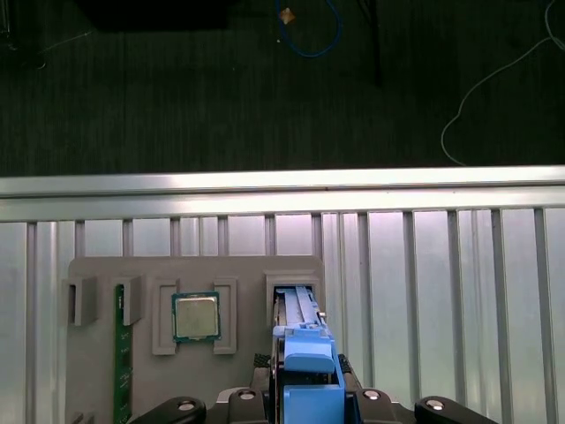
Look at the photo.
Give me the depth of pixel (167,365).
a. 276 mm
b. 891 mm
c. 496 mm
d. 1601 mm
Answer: a
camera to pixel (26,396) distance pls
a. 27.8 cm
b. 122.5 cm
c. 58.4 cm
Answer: a
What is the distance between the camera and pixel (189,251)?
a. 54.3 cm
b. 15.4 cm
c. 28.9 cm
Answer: c
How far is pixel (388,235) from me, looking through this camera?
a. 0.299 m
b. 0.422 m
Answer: a
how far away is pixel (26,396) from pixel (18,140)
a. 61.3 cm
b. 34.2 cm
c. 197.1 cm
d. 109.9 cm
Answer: d
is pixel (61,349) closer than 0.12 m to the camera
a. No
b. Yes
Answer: a
